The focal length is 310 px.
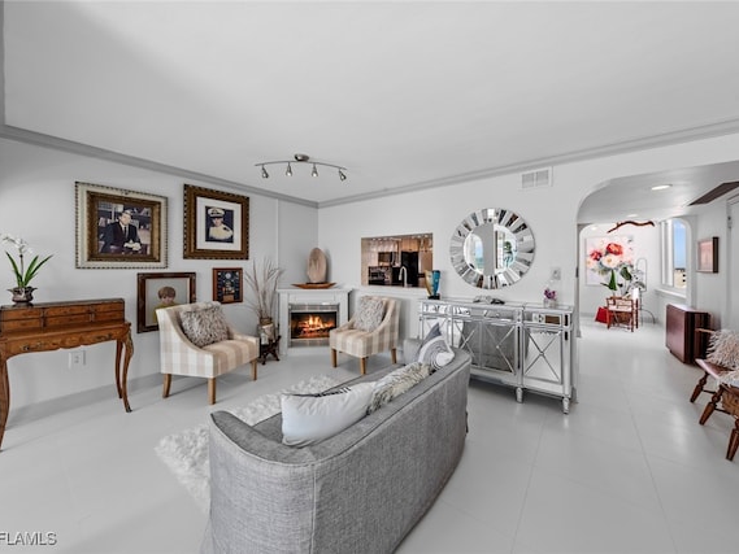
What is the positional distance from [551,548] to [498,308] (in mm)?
2010

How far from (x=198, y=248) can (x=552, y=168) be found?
413cm

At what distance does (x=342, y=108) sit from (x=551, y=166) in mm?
2264

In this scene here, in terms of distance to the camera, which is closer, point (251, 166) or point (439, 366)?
point (439, 366)

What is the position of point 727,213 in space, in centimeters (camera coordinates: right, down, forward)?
(453, -80, 375)

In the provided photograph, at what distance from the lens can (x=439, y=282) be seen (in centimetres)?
402

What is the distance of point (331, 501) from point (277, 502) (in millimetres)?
188

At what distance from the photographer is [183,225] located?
12.4ft

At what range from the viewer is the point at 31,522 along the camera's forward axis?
1729mm

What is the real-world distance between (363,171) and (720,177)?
3487 mm

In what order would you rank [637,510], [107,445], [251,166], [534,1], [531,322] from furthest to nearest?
[251,166], [531,322], [107,445], [637,510], [534,1]

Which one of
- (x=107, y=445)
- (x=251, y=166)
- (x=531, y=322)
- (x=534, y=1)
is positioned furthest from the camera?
(x=251, y=166)

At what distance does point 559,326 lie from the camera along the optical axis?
284 centimetres

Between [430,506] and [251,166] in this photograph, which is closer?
[430,506]

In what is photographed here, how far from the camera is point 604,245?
7.42m

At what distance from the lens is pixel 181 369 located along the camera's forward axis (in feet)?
10.4

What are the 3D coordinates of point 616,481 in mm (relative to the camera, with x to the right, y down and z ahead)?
(1546, 1280, 1890)

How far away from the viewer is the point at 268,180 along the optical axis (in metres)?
4.09

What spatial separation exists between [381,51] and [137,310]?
3.45 metres

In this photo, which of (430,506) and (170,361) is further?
(170,361)

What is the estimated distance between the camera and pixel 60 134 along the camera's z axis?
110 inches

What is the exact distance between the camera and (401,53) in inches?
66.2

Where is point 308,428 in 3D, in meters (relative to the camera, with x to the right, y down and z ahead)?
(-0.25, 0.64, 1.32)
